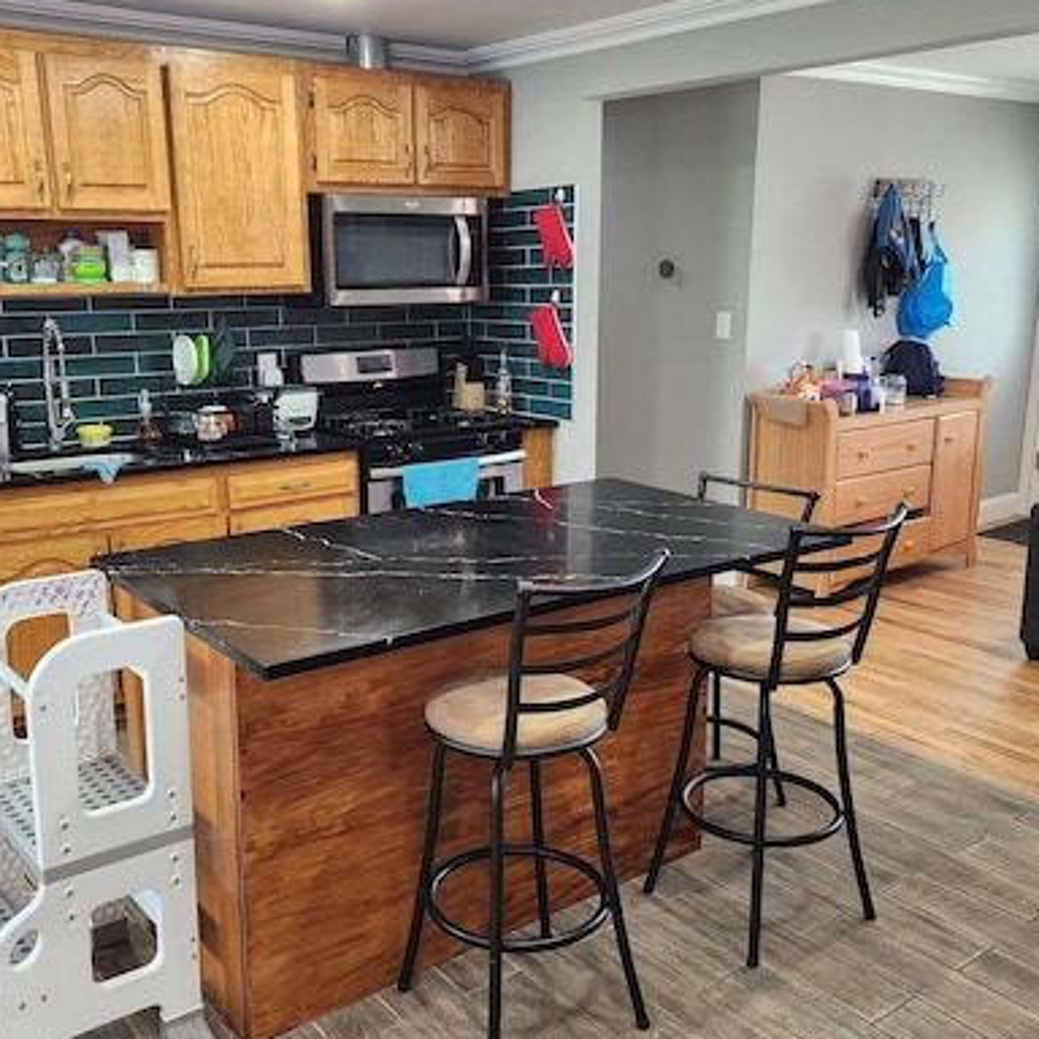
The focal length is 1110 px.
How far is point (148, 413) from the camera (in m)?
4.281
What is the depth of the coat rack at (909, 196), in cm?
550.6
